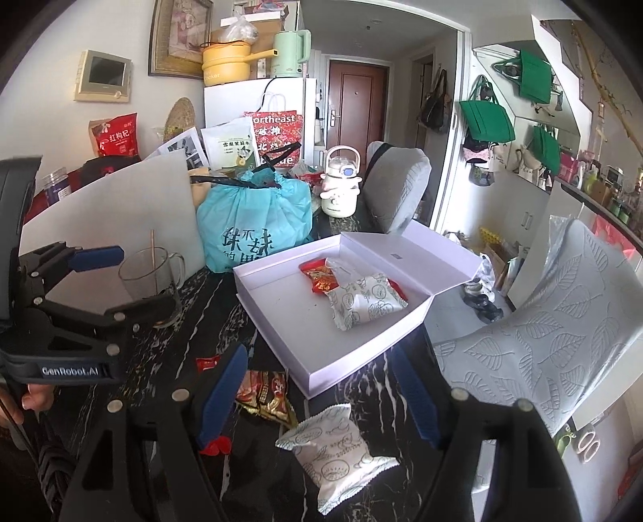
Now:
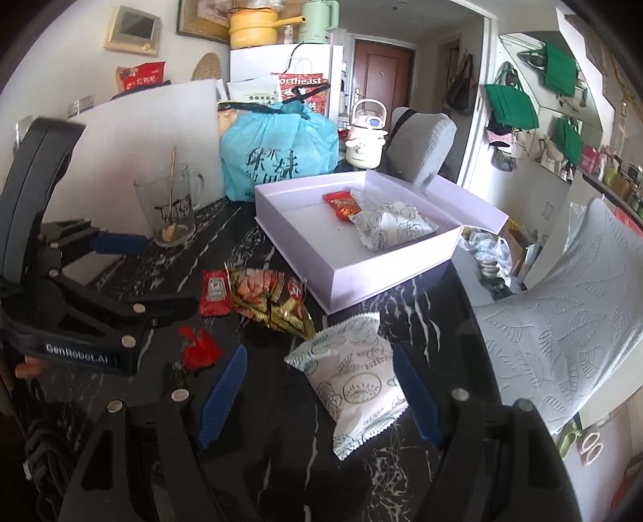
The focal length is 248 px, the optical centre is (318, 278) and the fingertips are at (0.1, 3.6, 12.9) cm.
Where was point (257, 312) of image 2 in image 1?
[249, 407]
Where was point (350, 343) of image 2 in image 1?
[326, 433]
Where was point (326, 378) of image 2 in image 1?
[309, 461]
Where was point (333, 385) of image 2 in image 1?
[314, 466]
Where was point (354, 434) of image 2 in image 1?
[332, 498]
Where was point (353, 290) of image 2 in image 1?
[328, 379]
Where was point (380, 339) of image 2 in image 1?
[351, 425]
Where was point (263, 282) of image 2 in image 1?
[250, 386]
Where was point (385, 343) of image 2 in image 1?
[354, 430]
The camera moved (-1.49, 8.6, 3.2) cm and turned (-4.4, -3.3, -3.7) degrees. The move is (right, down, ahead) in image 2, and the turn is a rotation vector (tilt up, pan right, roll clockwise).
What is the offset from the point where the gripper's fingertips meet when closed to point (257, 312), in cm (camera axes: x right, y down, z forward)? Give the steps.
Match in image 1: (249, 407)
Lens distortion: too large to triangulate
Depth by eye ≈ 21.5 cm
Right of the camera ≈ -5.5 cm
Down from the camera ≈ 3.1 cm
From the fingertips = (right, down, depth) - fingertips = (-5.5, 3.1, 21.5) - (0.1, 3.6, 12.9) = (-5.6, -0.5, 8.6) cm
Would closing now pinch that exact spot? no
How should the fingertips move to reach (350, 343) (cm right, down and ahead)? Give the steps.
Match in image 1: (326, 433)
Lens distortion: too large to triangulate
Depth by eye ≈ 18.4 cm
Right of the camera ≈ 2.4 cm
Down from the camera ≈ 5.0 cm
From the fingertips = (right, down, depth) - fingertips = (2.4, 5.0, 18.4) - (0.1, 3.6, 12.9) = (2.3, 1.4, 5.5) cm
Would closing now pinch that exact spot? no
